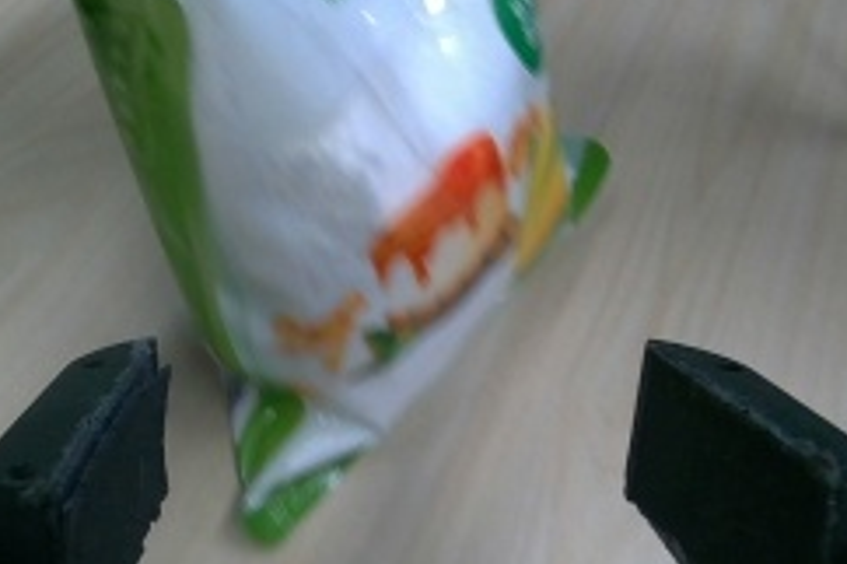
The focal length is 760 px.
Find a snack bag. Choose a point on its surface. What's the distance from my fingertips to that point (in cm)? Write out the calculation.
Where the fingertips would meet: at (397, 394), depth ≈ 11.4 cm
Snack bag: at (320, 50), depth ≈ 13.4 cm
Forward = object depth - fingertip depth = 13.4 - 11.4 = 2.0 cm
Right of the fingertips ≈ -1.2 cm
Down from the fingertips ≈ -5.9 cm
Distance = sqrt(forward^2 + right^2 + down^2) = sqrt(2.0^2 + (-1.2)^2 + (-5.9)^2) = 6.3 cm
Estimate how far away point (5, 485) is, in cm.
6.7
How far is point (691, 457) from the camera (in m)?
0.090
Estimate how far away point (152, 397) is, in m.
0.094
